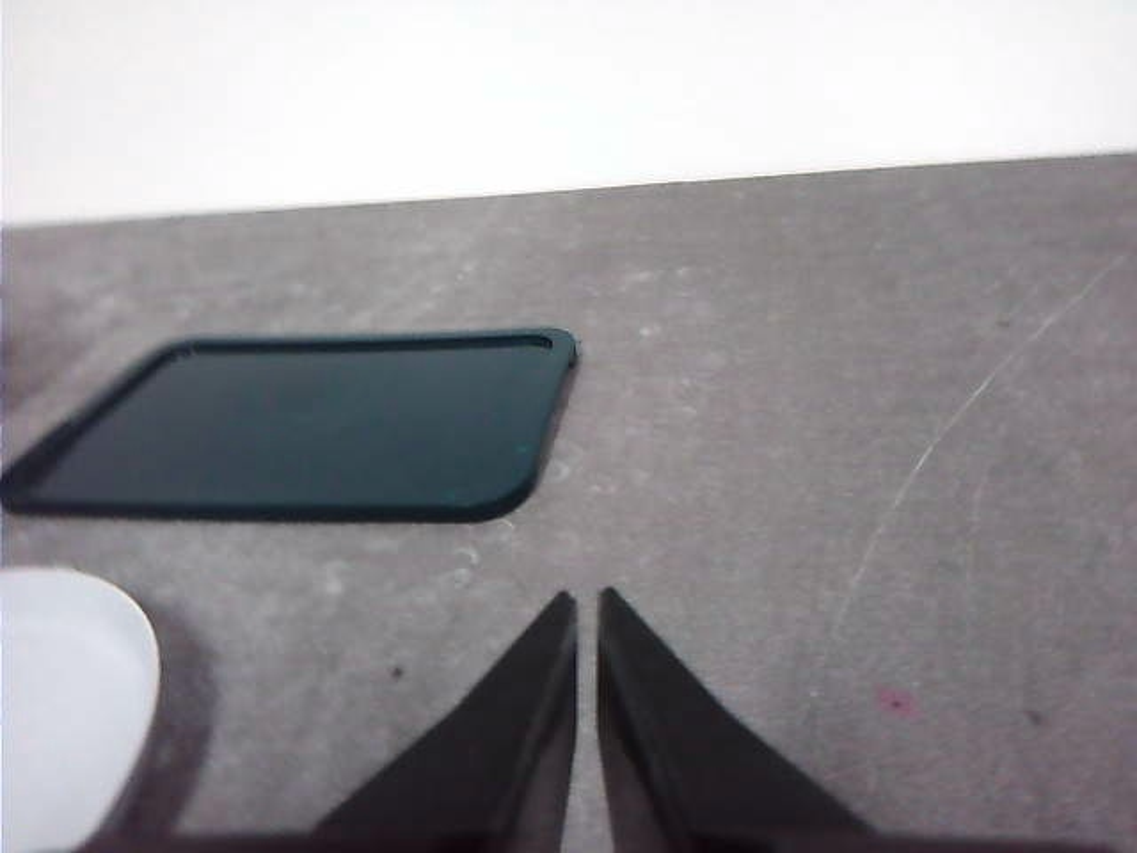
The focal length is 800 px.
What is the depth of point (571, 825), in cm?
21.9
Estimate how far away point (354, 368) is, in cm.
45.3
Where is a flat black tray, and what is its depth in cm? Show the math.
Pixel: (304, 427)
Endpoints: (39, 439), (556, 423)
Span in pixels = √((556 - 39)² + (439 - 423)²) = 517 px
True span ≈ 27.2 cm
Distance from the camera = focal length × true span / span in pixels = 800 × 27.2 / 517 = 42.1 cm
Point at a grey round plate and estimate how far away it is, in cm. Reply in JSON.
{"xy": [64, 702], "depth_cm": 26.9}
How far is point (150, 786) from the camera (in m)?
0.243
